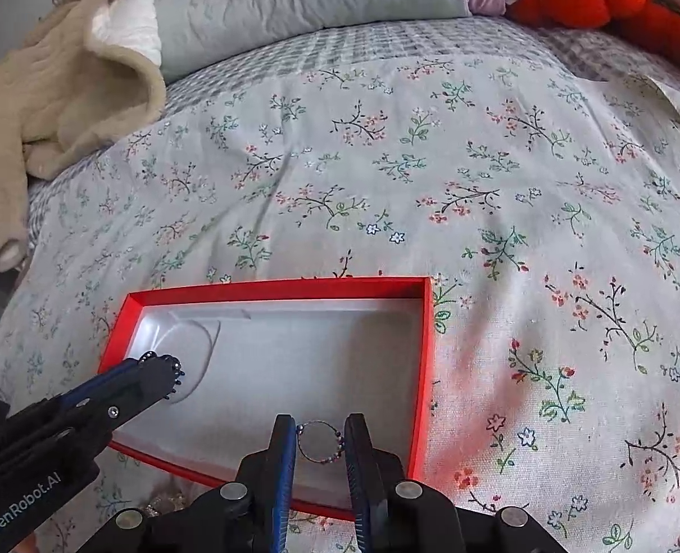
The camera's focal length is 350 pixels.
Operator: distance camera pixel (460, 123)
Robot: about 29.0 cm
Operator: Between pixel (460, 123) and pixel (243, 546), what's the distance?
Robot: about 33.7 cm
Operator: I'd like the distance from the camera to pixel (243, 546).
Robot: about 5.4 cm
Operator: How much farther than pixel (141, 470) is pixel (356, 170) from the camera?
Robot: about 11.5 cm
Operator: Please tell me whether pixel (593, 484) or pixel (198, 115) is farther from the camera.
Robot: pixel (198, 115)
